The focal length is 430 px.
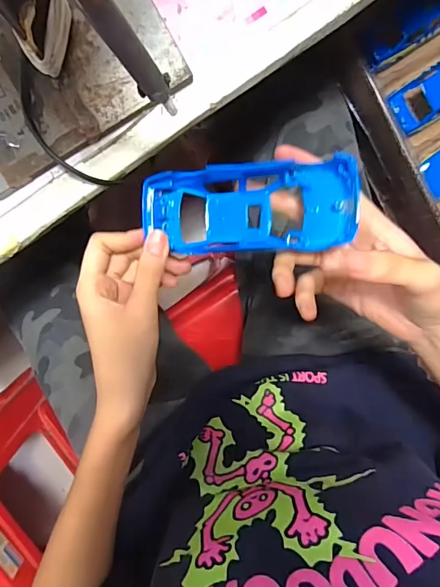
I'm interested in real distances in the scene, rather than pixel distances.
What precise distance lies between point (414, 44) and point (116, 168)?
1.261 ft

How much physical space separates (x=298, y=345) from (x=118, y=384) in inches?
10.77

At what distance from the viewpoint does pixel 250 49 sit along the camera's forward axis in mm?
280

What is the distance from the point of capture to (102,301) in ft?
0.892

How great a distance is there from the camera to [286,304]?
0.506 m

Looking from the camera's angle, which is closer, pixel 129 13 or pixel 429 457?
pixel 129 13

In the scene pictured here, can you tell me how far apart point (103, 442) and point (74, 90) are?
0.735 ft

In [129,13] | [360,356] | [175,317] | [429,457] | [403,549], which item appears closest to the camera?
[403,549]

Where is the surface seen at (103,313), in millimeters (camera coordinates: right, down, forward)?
(-75, 13, 271)

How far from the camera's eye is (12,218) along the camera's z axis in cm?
28.4

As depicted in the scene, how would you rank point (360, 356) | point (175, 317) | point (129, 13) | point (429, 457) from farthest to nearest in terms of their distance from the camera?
point (175, 317) → point (360, 356) → point (429, 457) → point (129, 13)

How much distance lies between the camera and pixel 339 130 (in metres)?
0.488

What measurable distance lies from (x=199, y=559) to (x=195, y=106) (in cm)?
27.8

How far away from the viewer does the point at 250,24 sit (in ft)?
0.909

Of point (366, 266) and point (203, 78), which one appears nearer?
point (366, 266)

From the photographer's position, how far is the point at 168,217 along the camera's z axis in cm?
29.8

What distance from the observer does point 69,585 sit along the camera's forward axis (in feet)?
0.969

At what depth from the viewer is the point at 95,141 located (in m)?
0.273

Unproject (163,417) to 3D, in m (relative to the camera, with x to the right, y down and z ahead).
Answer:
(-0.064, 0.138, 0.474)

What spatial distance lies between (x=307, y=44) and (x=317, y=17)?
0.049ft

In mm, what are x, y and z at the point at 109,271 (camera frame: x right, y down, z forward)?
(-78, -15, 297)
